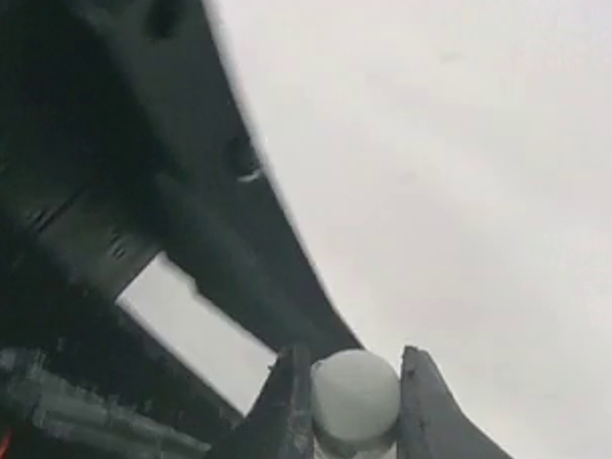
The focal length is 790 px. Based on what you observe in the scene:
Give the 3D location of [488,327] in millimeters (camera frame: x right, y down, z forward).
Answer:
(102, 54, 430)

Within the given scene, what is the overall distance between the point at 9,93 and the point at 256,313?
2.93 inches

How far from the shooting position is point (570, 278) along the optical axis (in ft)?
1.413

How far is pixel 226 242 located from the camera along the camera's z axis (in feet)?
0.523

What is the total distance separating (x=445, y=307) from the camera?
439 mm

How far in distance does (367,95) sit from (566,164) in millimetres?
134

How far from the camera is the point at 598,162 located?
1.499 ft

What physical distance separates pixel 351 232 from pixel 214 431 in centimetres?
32.0

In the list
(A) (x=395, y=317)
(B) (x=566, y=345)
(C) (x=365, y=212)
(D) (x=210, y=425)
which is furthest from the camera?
(C) (x=365, y=212)

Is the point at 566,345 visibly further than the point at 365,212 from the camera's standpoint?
No

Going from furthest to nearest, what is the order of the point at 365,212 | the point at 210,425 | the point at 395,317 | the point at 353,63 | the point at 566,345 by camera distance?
the point at 353,63 → the point at 365,212 → the point at 395,317 → the point at 566,345 → the point at 210,425

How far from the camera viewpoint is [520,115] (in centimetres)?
48.1

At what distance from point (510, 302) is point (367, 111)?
156 mm

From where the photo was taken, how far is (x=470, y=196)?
0.465m

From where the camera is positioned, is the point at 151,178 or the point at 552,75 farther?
the point at 552,75

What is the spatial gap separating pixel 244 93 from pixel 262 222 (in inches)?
15.11

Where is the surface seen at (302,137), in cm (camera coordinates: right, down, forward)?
(-0.1, -5.8, 50.6)

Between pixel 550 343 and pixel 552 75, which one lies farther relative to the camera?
pixel 552 75

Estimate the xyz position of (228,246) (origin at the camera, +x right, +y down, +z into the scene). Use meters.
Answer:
(-0.015, 0.004, 0.161)

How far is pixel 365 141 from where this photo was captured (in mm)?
495

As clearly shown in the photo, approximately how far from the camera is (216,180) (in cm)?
15.1

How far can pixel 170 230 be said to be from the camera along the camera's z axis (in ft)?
0.589

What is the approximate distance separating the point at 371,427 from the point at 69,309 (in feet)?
0.180
